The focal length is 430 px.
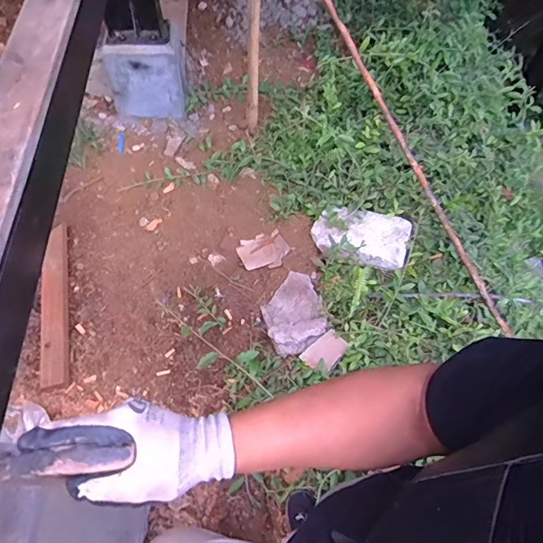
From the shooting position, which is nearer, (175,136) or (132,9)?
(132,9)

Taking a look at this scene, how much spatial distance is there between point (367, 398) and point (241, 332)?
104.6 cm

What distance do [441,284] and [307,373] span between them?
57.5 cm

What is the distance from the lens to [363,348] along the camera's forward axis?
52.36 inches

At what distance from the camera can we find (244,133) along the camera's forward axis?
2.05m

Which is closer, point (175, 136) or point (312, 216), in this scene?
point (312, 216)

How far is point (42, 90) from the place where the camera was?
693mm

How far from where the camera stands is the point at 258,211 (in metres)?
1.75

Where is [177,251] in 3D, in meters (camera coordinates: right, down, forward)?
(-0.343, -0.072, 1.574)

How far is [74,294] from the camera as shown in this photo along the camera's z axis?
1461 millimetres

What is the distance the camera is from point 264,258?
1.60 meters

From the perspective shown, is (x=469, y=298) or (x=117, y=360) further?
(x=469, y=298)

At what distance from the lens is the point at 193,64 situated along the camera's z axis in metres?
2.17

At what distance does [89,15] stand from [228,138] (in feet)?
2.35

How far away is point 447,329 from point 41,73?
1.23 m

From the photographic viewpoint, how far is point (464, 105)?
1851 mm

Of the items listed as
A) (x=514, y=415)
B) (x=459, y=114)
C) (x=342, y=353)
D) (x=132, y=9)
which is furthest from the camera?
(x=459, y=114)

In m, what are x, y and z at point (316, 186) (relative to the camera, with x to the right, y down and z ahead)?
(0.191, -0.360, 1.812)

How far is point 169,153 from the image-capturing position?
1.88m

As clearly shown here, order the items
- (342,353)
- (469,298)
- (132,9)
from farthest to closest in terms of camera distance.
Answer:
(132,9) > (469,298) > (342,353)

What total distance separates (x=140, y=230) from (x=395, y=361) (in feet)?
3.40

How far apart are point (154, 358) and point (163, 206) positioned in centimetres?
63.8

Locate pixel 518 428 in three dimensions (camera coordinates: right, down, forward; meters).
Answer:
(0.197, 0.125, 0.342)
